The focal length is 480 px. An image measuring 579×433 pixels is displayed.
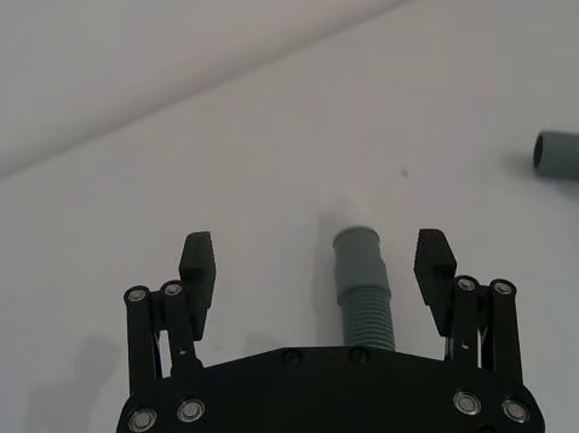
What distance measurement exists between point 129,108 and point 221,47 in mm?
82

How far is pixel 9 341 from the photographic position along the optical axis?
214 mm

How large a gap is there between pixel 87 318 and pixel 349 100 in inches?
8.51

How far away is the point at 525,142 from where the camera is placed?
31.3cm

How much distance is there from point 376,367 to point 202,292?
67 millimetres

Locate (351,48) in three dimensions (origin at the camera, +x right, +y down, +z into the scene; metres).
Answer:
(0.050, -0.136, 0.378)

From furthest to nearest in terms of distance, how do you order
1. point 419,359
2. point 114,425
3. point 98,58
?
point 98,58
point 114,425
point 419,359

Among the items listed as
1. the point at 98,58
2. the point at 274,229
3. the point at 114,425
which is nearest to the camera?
the point at 114,425

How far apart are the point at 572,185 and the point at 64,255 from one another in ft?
0.97

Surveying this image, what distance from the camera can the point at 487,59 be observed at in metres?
0.38

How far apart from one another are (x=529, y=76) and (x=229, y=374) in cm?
36.1

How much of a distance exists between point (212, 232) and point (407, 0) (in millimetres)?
321

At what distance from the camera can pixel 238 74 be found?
0.36 m

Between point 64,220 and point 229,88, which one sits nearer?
point 64,220

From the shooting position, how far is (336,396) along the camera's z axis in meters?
0.10

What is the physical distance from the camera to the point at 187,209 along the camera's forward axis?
0.26 m

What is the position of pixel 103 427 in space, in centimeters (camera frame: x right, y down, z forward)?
(-7.4, 8.4, 19.4)

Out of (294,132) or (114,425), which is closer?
(114,425)

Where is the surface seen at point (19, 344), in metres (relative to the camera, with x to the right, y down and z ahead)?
(-0.119, 0.056, 0.213)

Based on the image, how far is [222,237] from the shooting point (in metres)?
0.25

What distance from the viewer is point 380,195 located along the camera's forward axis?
0.899 feet

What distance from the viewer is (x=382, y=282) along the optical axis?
0.22 metres
